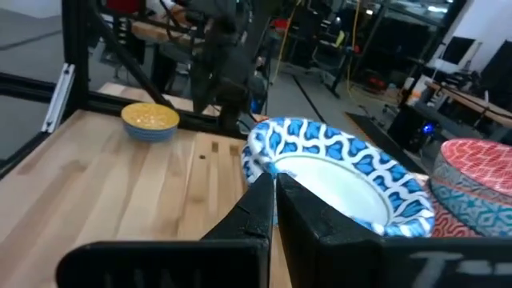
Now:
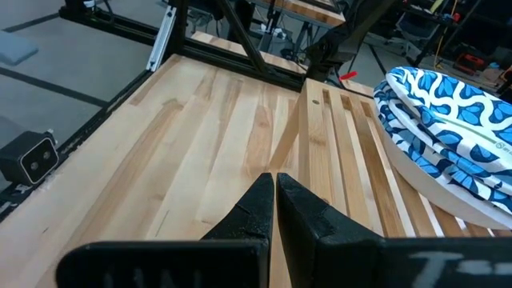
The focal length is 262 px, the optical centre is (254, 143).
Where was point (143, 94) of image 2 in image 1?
[37, 160]
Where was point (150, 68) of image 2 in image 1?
[47, 129]
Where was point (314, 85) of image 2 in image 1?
[203, 139]
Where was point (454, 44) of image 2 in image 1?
[360, 70]
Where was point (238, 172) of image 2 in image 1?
[148, 229]
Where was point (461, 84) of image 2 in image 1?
[323, 127]
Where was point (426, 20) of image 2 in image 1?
[335, 52]
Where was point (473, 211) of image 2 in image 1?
hidden
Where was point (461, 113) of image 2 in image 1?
[328, 151]
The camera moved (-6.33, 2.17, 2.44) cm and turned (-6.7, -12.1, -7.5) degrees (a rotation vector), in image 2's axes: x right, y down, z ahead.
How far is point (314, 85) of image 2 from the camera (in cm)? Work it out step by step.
Same point in image 1: (203, 139)
Lens distortion: small
With the camera's turn undone = (203, 139) rotated by (6.7, 12.1, 7.5) degrees = (262, 105)
Parallax in x = 262 - 314 = -52 px
Pixels from centre = 262 - 254 = 8 px
Depth = (focal length · move right - pixels from centre · move ahead) / parallax = (262 · (-6.33) - 8 · 2.44) / (-52) = (-1658.46 - 19.52) / (-52) = -1677.98 / (-52) = 32.3 cm
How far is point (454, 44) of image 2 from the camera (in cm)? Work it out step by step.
Same point in image 1: (360, 70)
Lens distortion: small
With the camera's turn undone = (360, 70) rotated by (6.7, 12.1, 7.5) degrees = (451, 45)
Parallax in x = 451 - 454 = -3 px, too small to triangulate
Depth by eye ≈ 462.5 cm
